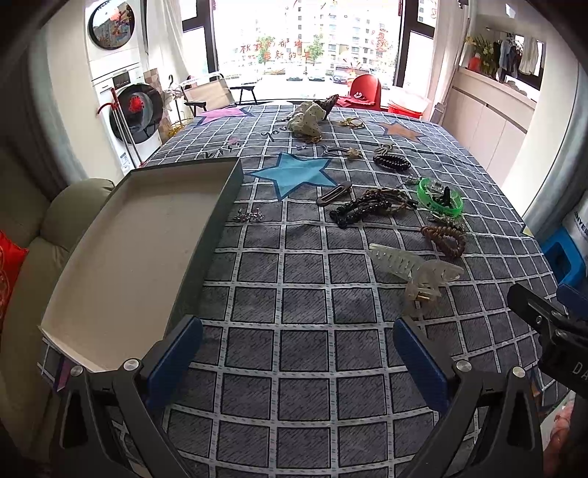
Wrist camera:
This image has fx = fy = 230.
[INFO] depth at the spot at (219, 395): 13.9cm.
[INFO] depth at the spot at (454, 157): 38.5cm.
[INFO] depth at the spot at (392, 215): 25.9cm.
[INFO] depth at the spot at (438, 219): 25.0cm.
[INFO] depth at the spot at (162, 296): 18.8cm.
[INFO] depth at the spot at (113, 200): 25.8cm.
